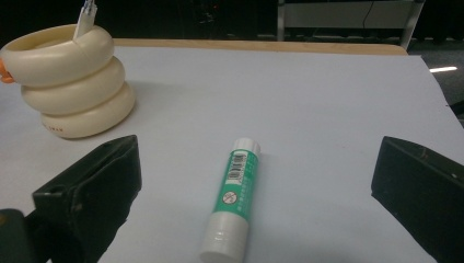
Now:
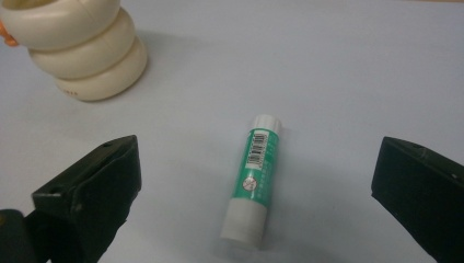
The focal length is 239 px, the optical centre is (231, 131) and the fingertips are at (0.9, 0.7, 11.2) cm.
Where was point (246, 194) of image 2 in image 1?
[227, 207]
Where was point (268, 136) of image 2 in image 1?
[247, 155]
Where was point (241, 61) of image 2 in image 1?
[221, 101]
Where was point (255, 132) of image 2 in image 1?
[234, 153]
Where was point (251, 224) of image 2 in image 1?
[232, 236]
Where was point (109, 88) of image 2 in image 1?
[95, 125]
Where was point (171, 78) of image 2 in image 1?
[155, 117]
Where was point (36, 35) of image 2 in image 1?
[32, 72]
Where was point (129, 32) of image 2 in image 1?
[120, 76]
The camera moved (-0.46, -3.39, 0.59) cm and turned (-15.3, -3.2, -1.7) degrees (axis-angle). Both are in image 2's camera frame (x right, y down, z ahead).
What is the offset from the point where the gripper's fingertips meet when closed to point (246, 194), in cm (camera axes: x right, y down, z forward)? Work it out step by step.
Match in image 1: (227, 207)
Lens distortion: small
With the camera's turn undone = (227, 207) rotated by (15.3, 3.2, 1.7) degrees = (239, 141)
Disparity in y = 141 - 194 = -53 px
Pixels from centre = 141 - 131 = 10 px
Depth = (focal length * move down - pixels from centre * move ahead) / disparity = (239 * (-3.39) - 10 * 0.59) / (-53) = (-810.21 - 5.9) / (-53) = -816.11 / (-53) = 15.4 cm
Right of the camera = (x - centre x) * depth / focal length = (246 - 231) * 15.4 / 239 = 1.0 cm
Down from the camera = (y - centre y) * depth / focal length = (194 - 131) * 15.4 / 239 = 4.1 cm
Offset = (right, down, depth) - fingertips = (1.0, 4.1, 15.4) - (0.9, 0.7, 11.2) = (0.1, 3.4, 4.2) cm
Would the fingertips close on that exact spot? no
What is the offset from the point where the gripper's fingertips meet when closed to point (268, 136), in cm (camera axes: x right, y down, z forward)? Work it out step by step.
Match in image 1: (247, 155)
Lens distortion: small
With the camera's turn undone = (247, 155) rotated by (15.3, 3.2, 1.7) degrees = (261, 91)
Disparity in y = 91 - 136 = -45 px
Pixels from centre = 91 - 131 = -40 px
Depth = (focal length * move down - pixels from centre * move ahead) / disparity = (239 * (-3.39) - (-40) * 0.59) / (-45) = (-810.21 - (-23.6)) / (-45) = -786.61 / (-45) = 17.5 cm
Right of the camera = (x - centre x) * depth / focal length = (268 - 231) * 17.5 / 239 = 2.7 cm
Down from the camera = (y - centre y) * depth / focal length = (136 - 131) * 17.5 / 239 = 0.4 cm
Offset = (right, down, depth) - fingertips = (2.7, 0.4, 17.5) - (0.9, 0.7, 11.2) = (1.8, -0.3, 6.3) cm
Would the fingertips close on that exact spot? no
